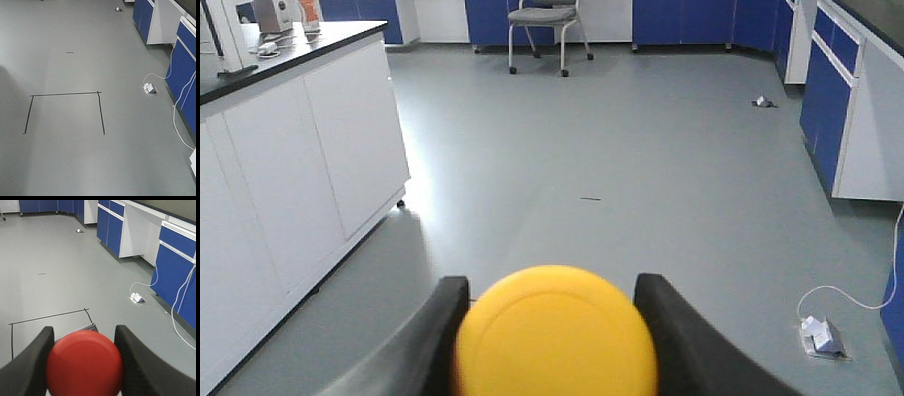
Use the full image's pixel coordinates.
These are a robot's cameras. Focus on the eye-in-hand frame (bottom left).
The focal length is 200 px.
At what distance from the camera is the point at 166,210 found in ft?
4.782

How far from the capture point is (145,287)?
2.037m

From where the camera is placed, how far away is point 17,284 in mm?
1974

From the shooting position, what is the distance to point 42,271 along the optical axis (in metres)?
2.206

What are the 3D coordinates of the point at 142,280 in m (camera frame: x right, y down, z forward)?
(0.460, -0.177, 2.125)

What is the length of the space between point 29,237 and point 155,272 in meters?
2.149

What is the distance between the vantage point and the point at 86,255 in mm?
2593

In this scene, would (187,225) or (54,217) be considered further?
(54,217)

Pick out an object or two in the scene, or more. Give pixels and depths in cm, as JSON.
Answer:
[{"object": "red switch", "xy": [84, 367], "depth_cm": 9.3}]

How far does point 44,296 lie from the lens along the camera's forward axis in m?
1.834

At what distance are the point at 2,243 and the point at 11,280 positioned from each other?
113.4cm

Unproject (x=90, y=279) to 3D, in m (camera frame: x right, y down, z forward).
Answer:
(-0.083, -0.191, 2.108)

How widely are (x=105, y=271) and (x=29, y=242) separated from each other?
136.6 centimetres

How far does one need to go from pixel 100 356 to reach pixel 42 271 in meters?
2.223

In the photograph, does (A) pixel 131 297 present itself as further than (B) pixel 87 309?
Yes

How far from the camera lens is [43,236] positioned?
3.123 m

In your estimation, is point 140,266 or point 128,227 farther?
point 140,266

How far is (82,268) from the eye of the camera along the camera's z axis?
2.315 meters
